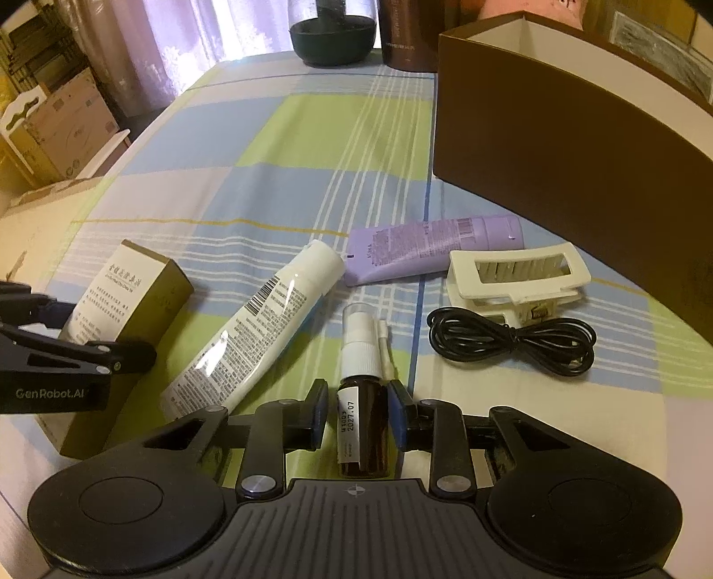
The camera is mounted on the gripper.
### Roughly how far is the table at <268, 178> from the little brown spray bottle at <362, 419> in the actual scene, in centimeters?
~21.7 centimeters

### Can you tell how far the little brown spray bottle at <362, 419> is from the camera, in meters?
~0.123 meters

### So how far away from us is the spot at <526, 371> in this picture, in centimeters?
~16.4 centimeters

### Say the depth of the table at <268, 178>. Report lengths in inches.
~10.2 inches

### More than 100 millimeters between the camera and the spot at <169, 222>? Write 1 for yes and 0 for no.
1

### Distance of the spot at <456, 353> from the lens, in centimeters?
~16.4 centimeters

